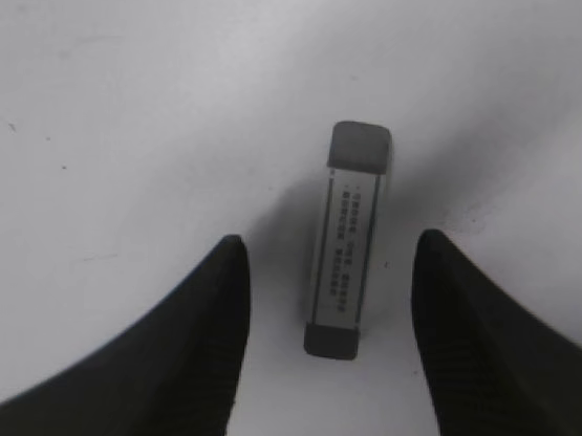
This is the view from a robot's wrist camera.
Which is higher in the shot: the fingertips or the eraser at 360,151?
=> the eraser at 360,151
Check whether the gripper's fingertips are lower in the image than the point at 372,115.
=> yes
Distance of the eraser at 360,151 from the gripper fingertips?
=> 3.2cm
